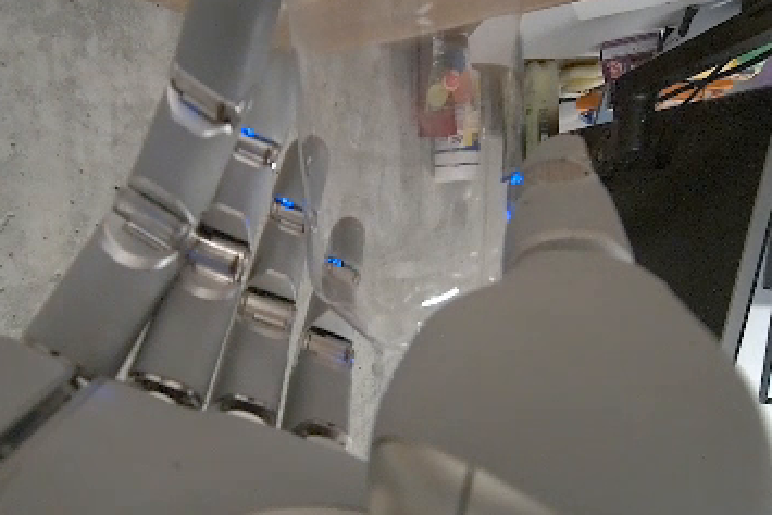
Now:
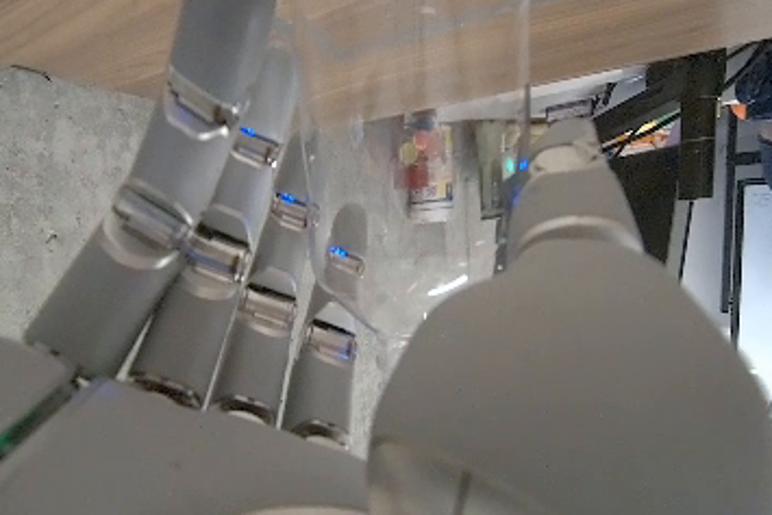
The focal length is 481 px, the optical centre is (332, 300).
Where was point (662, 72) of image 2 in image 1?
out of view
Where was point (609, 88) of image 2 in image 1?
[689, 13]
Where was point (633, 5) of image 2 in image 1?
out of view
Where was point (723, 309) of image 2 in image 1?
[765, 286]
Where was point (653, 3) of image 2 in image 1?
out of view
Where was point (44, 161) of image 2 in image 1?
out of view
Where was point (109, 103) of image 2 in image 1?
out of view
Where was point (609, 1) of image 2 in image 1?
out of view
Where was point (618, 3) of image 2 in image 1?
out of view
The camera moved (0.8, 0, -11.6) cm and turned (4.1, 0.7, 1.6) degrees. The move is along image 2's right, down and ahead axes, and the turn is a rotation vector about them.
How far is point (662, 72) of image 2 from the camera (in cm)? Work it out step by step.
Match in image 1: out of view, so can't triangulate
Depth by eye ~ 72.2 cm
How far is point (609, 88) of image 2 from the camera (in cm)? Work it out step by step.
Match in image 1: (689, 13)
Lens distortion: small, but non-square pixels can throw off triangulation
Depth by eye ~ 81.6 cm
